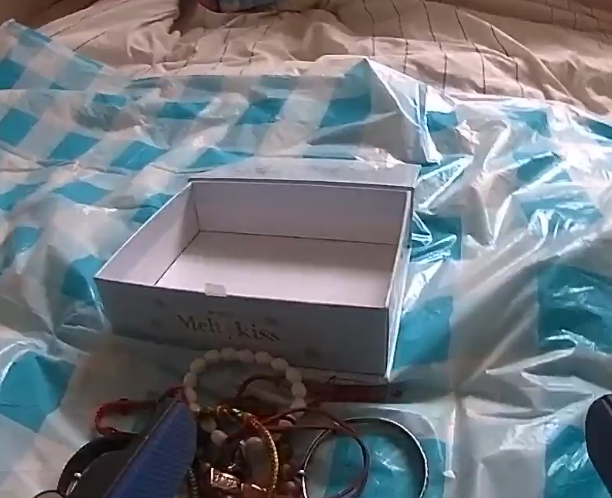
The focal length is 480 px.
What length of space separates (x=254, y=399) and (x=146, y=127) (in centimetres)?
45.1

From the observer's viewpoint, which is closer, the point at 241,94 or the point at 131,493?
the point at 131,493

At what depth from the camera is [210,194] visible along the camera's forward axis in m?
0.383

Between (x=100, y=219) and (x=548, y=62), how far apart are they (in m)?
0.638

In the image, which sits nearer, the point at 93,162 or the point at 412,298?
the point at 412,298

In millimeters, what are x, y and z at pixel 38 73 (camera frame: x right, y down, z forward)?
(-430, -272, 626)

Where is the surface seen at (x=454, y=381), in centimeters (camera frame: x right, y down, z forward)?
(8.2, 7.4, 24.9)

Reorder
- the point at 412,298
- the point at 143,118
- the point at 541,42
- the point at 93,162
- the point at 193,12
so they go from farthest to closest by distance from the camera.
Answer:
the point at 193,12, the point at 541,42, the point at 143,118, the point at 93,162, the point at 412,298

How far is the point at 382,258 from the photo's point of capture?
343 millimetres

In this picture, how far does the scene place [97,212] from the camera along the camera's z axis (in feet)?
1.340

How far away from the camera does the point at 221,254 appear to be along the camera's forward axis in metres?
0.368

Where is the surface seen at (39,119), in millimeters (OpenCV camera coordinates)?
(-382, -180, 577)

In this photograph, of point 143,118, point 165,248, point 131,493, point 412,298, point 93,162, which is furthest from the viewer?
point 143,118

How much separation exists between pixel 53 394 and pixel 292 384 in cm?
15.6

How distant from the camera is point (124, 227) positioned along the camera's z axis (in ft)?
1.318

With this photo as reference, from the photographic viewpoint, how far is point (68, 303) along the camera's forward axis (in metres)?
0.317

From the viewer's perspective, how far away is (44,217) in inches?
15.00

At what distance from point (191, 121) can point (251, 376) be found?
0.421m

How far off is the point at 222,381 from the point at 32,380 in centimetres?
13.7

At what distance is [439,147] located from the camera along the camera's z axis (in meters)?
0.482

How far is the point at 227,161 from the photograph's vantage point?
502 millimetres

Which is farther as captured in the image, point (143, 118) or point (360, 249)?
point (143, 118)

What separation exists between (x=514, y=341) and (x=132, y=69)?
739mm
